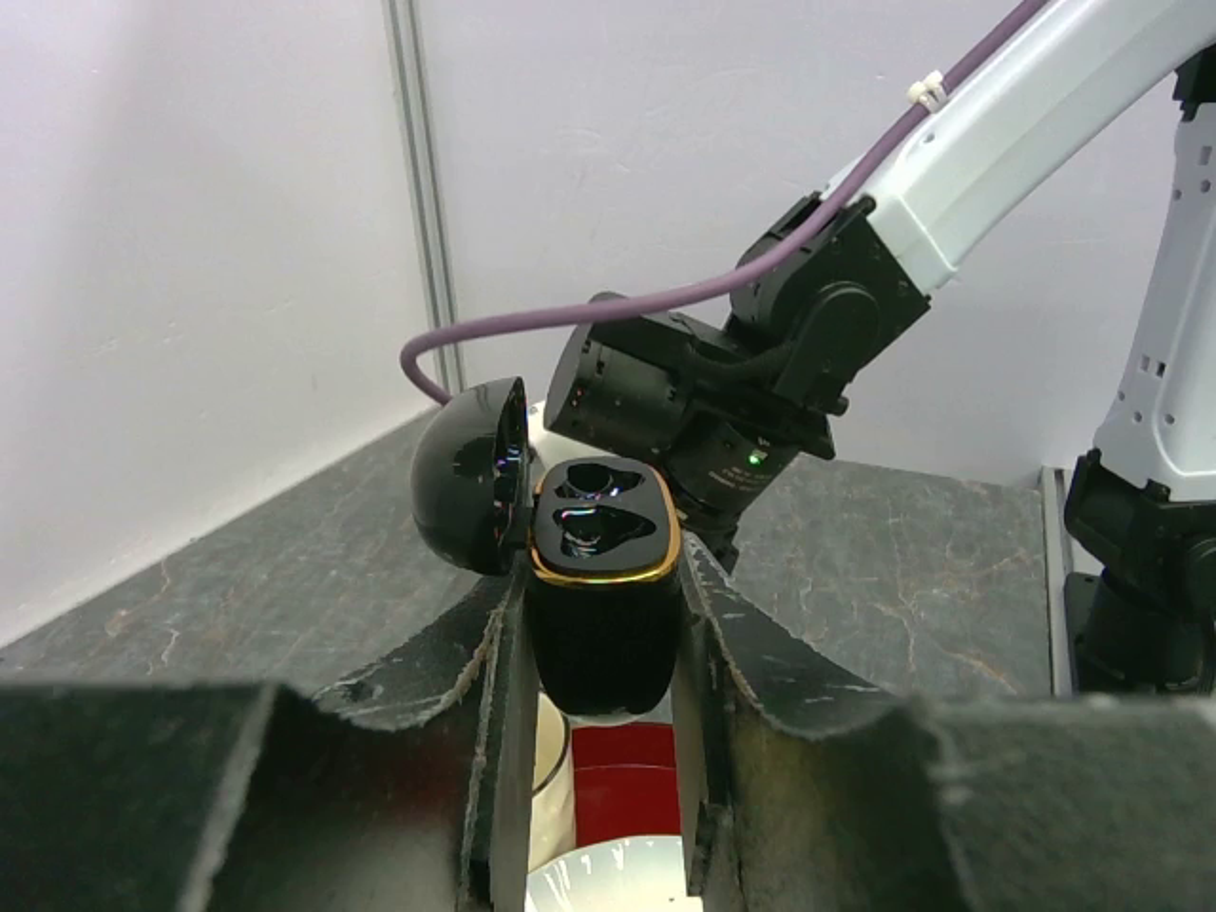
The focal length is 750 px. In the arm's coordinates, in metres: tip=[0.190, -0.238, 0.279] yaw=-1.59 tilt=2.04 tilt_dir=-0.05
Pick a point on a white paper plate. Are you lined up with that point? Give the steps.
White paper plate: pixel (635, 873)
Going straight down, the gripper lands at: (610, 551)
Gap right in the picture ≈ -0.007 m (as if seen from straight overhead; perspective puts the point's pixel right of the landing spot)
Gap up in the picture ≈ 0.095 m (as if seen from straight overhead; perspective puts the point's pixel below the landing spot)
Picture right, in the arm's axes = (cos(yaw), sin(yaw)) = (cos(-1.59), sin(-1.59)) = (-0.019, -1.000)
Picture up, in the arm's axes = (-sin(yaw), cos(yaw)) = (1.000, -0.019)
Move = gap right × picture right + gap up × picture up = -0.007 × (-0.019, -1.000) + 0.095 × (1.000, -0.019) = (0.095, 0.005) m
Target = tip + move = (0.190, -0.238) + (0.095, 0.005) = (0.285, -0.233) m
Distance to move = √(0.095² + 0.005²) = 0.095 m
Lined up (within 0.02 m)? 0.095 ≥ 0.02, so no
